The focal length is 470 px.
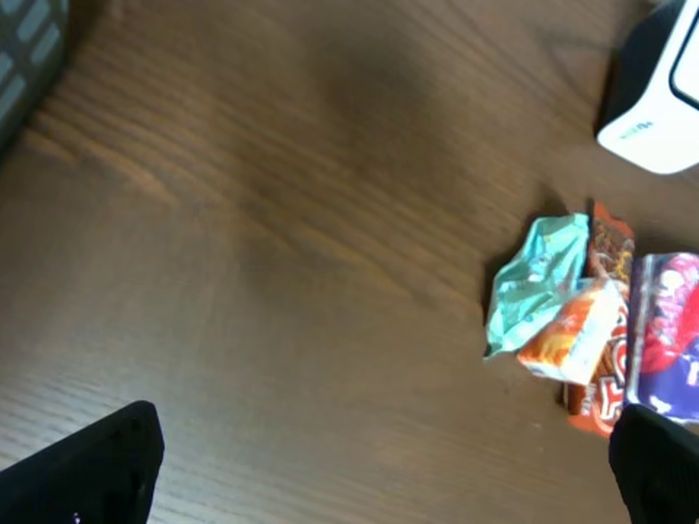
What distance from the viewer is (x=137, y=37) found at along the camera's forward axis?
11.81 inches

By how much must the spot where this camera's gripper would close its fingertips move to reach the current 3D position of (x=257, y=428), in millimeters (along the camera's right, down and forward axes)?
(-62, 68, 198)

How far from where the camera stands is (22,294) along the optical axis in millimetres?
269

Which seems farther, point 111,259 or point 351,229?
point 351,229

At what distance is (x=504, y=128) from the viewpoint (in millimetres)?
364

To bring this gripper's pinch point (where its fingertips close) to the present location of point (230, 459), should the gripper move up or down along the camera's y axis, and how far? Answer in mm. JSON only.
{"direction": "down", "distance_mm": 84}

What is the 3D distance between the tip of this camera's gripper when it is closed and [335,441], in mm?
225

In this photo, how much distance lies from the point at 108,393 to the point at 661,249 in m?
0.44

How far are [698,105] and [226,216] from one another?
1.153ft

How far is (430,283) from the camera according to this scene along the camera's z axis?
0.33m

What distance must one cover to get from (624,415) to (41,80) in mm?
299

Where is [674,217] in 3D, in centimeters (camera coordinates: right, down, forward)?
(29.4, -4.0, 40.3)

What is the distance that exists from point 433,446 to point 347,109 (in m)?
0.24

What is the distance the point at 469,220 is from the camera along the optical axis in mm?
347

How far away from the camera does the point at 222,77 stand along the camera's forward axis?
0.31 metres

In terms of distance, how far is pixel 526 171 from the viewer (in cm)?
36.6

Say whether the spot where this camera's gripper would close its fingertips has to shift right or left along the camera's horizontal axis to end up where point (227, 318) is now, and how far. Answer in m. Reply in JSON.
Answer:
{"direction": "left", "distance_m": 0.080}

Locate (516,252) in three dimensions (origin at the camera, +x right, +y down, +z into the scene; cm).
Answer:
(12.8, -0.7, 35.5)

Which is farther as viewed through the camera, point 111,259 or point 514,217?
point 514,217

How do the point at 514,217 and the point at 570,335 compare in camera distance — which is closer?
the point at 570,335

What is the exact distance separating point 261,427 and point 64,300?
133 millimetres

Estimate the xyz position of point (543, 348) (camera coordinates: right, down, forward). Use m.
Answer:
(0.135, 0.060, 0.317)

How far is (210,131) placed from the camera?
0.30 m

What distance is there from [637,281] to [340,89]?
26.8cm

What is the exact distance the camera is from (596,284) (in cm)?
31.5
